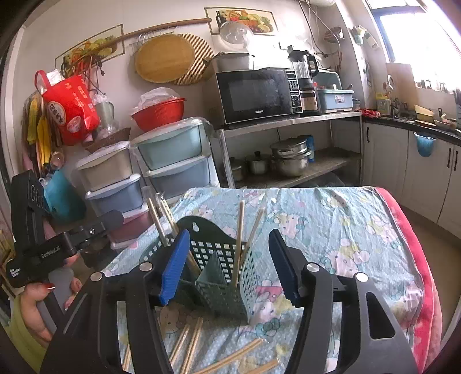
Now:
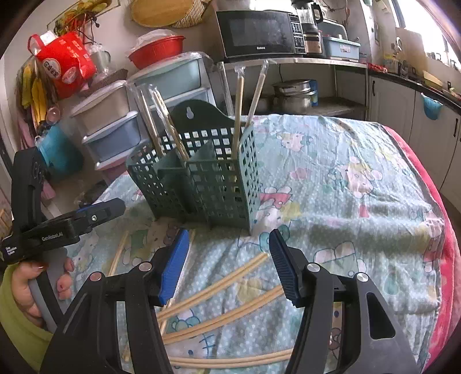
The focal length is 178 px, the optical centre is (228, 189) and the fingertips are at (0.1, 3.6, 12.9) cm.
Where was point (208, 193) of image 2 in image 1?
[213, 296]
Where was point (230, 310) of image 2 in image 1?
out of view
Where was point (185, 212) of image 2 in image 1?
[194, 304]
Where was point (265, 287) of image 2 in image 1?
[259, 363]
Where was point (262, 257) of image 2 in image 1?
[258, 341]
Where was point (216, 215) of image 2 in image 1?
[220, 310]
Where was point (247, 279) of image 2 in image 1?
[246, 357]
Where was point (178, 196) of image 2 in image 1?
[186, 291]
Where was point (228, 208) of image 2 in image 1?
[230, 307]
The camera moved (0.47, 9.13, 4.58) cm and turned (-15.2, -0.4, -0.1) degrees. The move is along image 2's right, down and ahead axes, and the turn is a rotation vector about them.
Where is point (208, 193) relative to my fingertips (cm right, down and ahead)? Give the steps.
Same point in image 1: (213, 296)
Lens distortion: too large to triangulate
Depth by eye ≈ 20.6 cm
Right of the camera = (x − centre x) × depth ÷ focal length = (208 − 228) × 20.6 ÷ 178 = -2.3 cm
Down from the camera = (y − centre y) × depth ÷ focal length = (193 − 189) × 20.6 ÷ 178 = 0.5 cm
Offset = (right, down, depth) − fingertips = (-2.3, 0.5, 20.6) − (0.1, 3.6, 12.9) = (-2.4, -3.1, 7.7) cm
Between the fingers? no
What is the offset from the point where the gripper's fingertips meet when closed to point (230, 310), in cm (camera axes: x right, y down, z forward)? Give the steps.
Same point in image 1: out of view, so can't triangulate
Depth by eye ≈ 15.0 cm
Right of the camera ≈ 0.2 cm
Down from the camera ≈ 12.4 cm
Offset = (right, down, depth) − fingertips = (0.2, 12.4, 15.0) − (0.1, 3.6, 12.9) = (0.1, 8.8, 2.1) cm
Between the fingers? no
